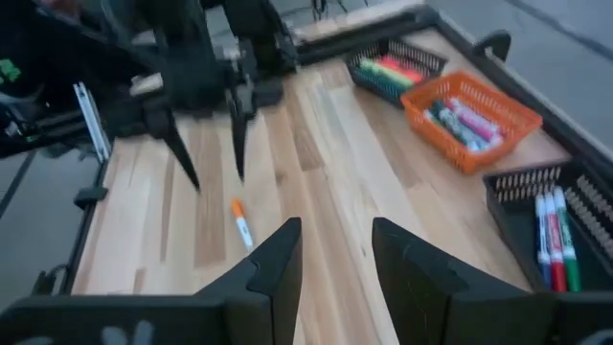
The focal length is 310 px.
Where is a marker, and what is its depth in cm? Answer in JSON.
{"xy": [571, 266], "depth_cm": 32.1}
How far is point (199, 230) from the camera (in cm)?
46.2
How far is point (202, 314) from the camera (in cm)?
3.6
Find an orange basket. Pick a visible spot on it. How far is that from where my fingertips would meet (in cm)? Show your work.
Where the fingertips would meet: at (337, 226), depth ≈ 10.9 cm
Orange basket: at (499, 108), depth ≈ 44.2 cm
Ahead = object depth - fingertip depth = 44.2 - 10.9 = 33.3 cm
Right of the fingertips ≈ 26.4 cm
Down from the fingertips ≈ -11.2 cm
Distance = √(ahead² + right² + down²) = √(33.3² + 26.4² + (-11.2)²) = 43.9 cm
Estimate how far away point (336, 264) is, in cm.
38.8
